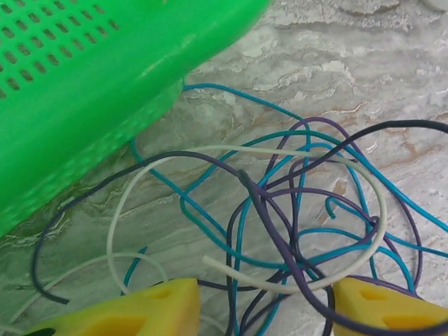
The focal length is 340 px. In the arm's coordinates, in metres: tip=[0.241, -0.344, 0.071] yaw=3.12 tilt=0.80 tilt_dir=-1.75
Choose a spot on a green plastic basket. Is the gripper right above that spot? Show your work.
Green plastic basket: pixel (62, 107)
Spot straight below the gripper: (245, 295)
Gap right in the picture ~ -0.042 m
Gap up in the picture ~ 0.030 m
Picture right, in the arm's axes = (cos(yaw), sin(yaw)) = (cos(3.12), sin(3.12)) = (-1.000, 0.022)
Picture up, in the arm's axes = (-sin(yaw), cos(yaw)) = (-0.022, -1.000)
Move = gap right * picture right + gap up * picture up = -0.042 * (-1.000, 0.022) + 0.030 * (-0.022, -1.000) = (0.041, -0.031) m
New position = tip + move = (0.241, -0.344) + (0.041, -0.031) = (0.282, -0.375) m
Length of the move = sqrt(0.041**2 + (-0.031)**2) = 0.051 m
Lined up (within 0.02 m)? 0.051 >= 0.02, so no
